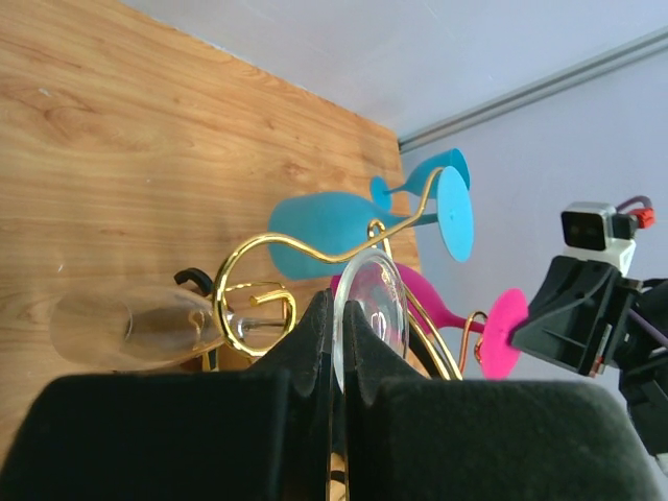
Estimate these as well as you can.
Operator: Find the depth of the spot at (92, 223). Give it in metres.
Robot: roughly 0.374 m
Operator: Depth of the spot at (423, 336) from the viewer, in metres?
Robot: roughly 0.237 m
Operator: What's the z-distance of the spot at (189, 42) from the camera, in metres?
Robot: roughly 0.505 m
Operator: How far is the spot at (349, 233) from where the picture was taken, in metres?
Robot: roughly 0.344 m
